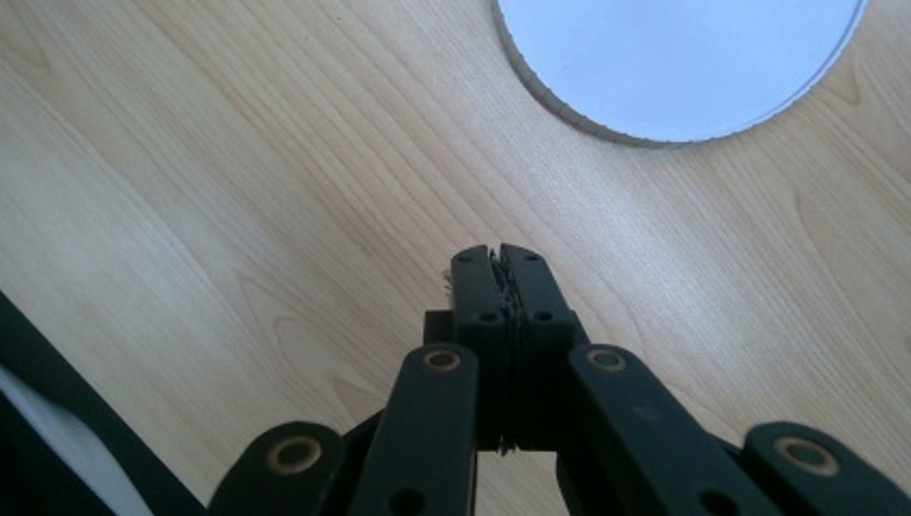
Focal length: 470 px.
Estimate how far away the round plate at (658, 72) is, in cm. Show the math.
Real size ~ 13.8 cm
Opposite edges: (518, 72), (823, 72)
Size in pixels = 823 - 518 = 305 px
Distance from the camera = focal length * real size / size in pixels = 470 * 13.8 / 305 = 21.3 cm
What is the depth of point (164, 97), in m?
0.23
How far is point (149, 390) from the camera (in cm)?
24.2
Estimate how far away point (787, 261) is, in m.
0.23
